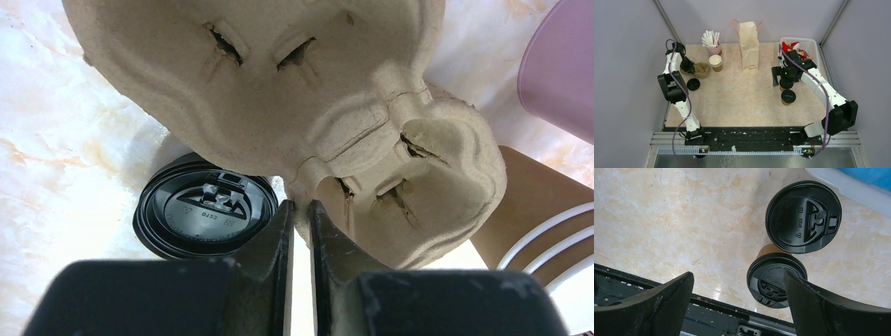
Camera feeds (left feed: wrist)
[request] The moulded grey-brown pulp cup carrier located at (279, 91): nearer than 100 millimetres to the end effector's fingertips? Return a boolean.
[reply] true
[request] The loose round black plastic lid located at (203, 210): nearer than 50 millimetres to the end effector's fingertips? Return a boolean.
[reply] false
[request] The pink cup located at (561, 70): nearer than 100 millimetres to the end effector's fingertips? Return a boolean.
[reply] false
